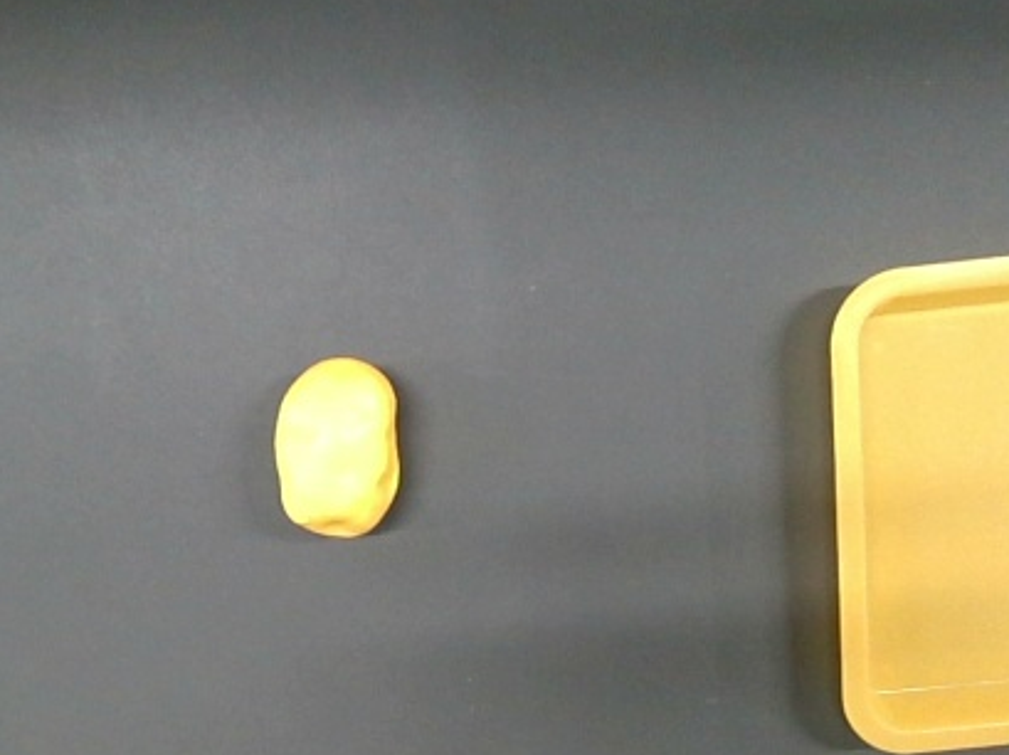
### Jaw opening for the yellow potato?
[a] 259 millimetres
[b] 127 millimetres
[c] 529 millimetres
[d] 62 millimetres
[d]

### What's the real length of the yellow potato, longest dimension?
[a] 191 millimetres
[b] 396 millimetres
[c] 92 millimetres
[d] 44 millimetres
[c]

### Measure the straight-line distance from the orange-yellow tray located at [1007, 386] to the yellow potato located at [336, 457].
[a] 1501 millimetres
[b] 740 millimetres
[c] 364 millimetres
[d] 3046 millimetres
[c]

